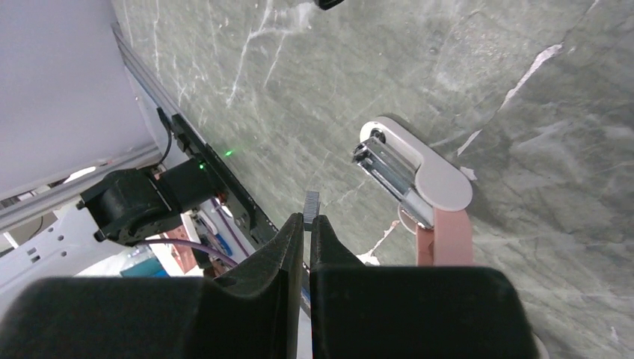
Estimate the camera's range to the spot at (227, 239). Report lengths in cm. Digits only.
64.5
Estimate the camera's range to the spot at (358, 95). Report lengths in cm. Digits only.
17.8
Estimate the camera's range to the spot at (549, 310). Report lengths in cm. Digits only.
15.1
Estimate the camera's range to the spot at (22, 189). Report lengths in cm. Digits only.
61.6
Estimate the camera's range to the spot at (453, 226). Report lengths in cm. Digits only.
13.3
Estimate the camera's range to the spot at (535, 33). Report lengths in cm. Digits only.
10.3
